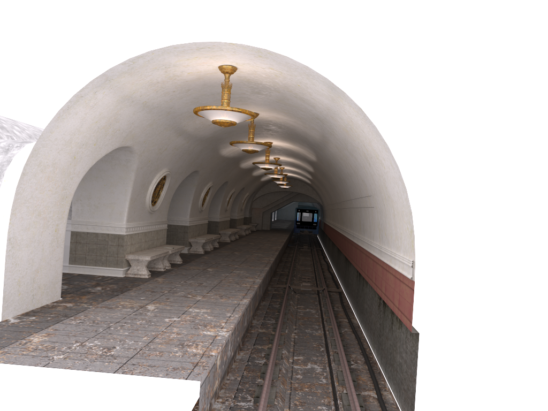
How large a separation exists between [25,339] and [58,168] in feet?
9.10

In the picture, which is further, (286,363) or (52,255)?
(286,363)

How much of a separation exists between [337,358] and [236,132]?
7.19m

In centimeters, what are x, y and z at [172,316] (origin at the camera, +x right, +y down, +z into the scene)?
(-160, 175, 749)

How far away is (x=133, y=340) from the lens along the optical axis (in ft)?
20.0

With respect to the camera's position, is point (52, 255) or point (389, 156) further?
point (52, 255)

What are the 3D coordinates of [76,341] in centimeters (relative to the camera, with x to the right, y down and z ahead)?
(-245, 169, 589)

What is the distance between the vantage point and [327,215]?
2983cm

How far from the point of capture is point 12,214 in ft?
21.8

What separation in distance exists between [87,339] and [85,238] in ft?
17.8

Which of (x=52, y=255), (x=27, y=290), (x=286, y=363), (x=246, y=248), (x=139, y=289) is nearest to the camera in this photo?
(x=27, y=290)

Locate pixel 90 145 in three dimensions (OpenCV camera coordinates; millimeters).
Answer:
(-3108, -1009, 8024)

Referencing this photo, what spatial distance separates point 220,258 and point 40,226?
8.72 m

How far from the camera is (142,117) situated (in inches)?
347

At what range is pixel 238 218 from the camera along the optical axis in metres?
29.4

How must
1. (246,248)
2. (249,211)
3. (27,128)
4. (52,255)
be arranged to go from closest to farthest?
(52,255) → (27,128) → (246,248) → (249,211)

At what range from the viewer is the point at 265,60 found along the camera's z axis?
6.92m

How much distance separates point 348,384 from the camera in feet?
24.7

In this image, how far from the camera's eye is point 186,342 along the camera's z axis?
20.2ft

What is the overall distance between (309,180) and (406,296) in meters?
22.4

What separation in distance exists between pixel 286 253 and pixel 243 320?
2155 cm

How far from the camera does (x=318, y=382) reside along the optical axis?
8.19 metres

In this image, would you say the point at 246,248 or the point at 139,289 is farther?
the point at 246,248
